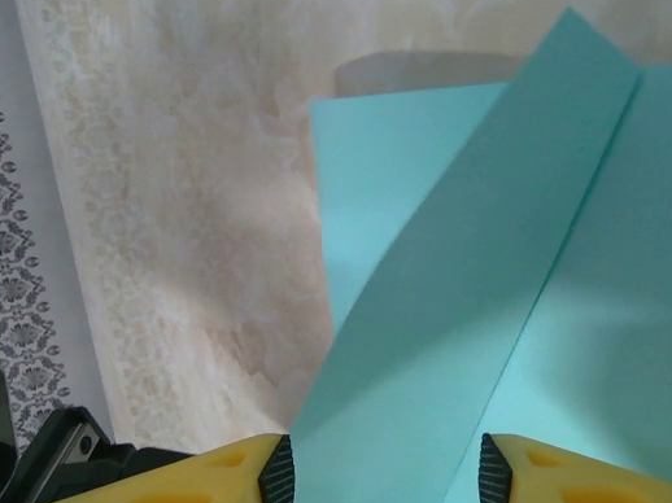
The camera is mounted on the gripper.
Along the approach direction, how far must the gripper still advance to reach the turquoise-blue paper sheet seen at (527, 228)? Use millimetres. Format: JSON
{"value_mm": 21}
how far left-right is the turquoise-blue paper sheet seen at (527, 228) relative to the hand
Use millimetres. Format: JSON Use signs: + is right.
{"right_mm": 26}
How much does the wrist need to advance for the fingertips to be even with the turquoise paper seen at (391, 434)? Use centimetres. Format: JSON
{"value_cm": 2.2}
